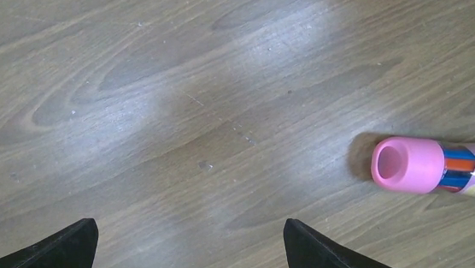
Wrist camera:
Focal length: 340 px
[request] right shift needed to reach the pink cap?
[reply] yep
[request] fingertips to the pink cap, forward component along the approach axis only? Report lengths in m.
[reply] 0.083 m
